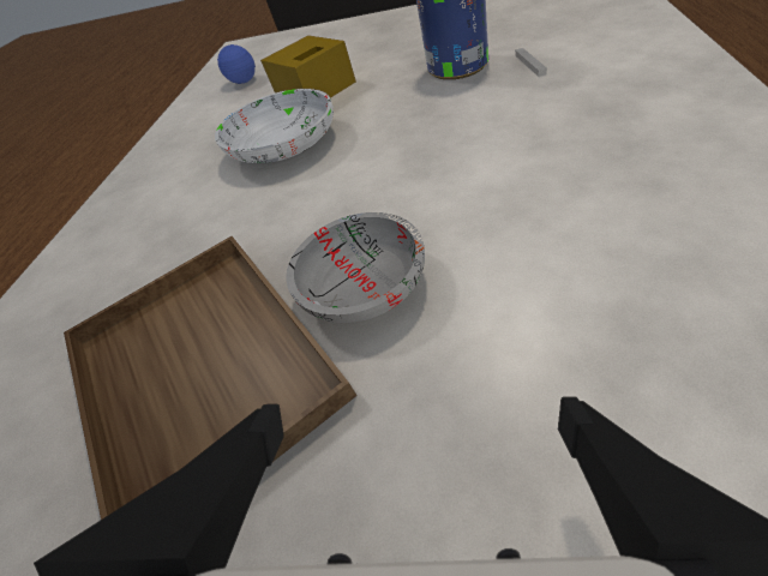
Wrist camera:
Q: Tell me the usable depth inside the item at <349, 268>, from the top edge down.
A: 18 mm
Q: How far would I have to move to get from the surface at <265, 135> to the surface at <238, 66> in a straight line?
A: 157 mm
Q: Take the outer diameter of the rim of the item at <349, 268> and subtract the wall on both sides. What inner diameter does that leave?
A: 74 mm
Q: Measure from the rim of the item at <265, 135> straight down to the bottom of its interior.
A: 25 mm
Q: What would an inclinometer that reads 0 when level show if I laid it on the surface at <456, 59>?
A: 90 degrees
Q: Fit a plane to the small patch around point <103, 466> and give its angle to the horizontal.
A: 90 degrees
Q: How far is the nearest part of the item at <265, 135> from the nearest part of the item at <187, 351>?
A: 91 mm
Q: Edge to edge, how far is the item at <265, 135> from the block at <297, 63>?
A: 13 mm
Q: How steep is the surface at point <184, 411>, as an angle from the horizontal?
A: 0 degrees
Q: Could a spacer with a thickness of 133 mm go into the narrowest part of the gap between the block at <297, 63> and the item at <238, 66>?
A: Nope
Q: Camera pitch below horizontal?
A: 46 degrees
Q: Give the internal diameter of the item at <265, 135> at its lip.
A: 104 mm
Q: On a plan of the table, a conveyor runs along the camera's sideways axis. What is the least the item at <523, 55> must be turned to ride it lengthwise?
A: 80 degrees
